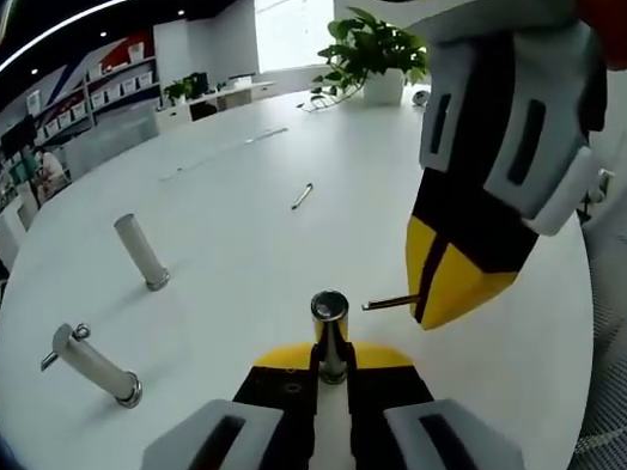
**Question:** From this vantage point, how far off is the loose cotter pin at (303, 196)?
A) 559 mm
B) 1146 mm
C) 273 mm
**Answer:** C

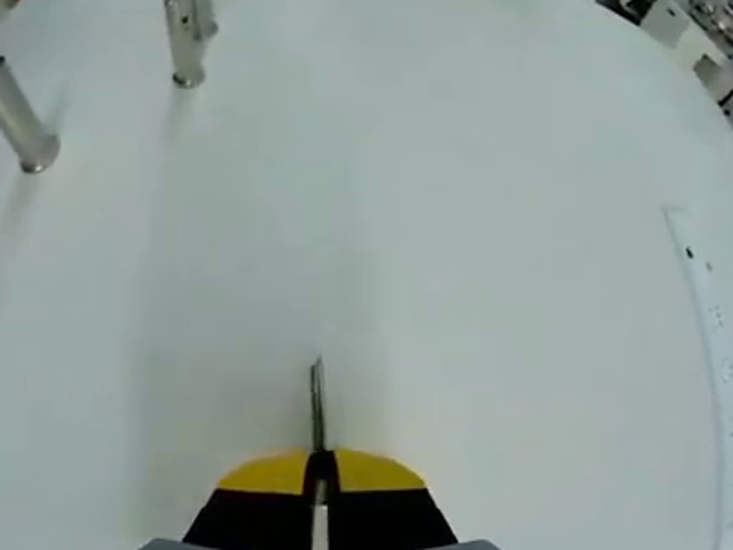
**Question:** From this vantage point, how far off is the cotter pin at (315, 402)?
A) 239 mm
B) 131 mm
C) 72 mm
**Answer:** B

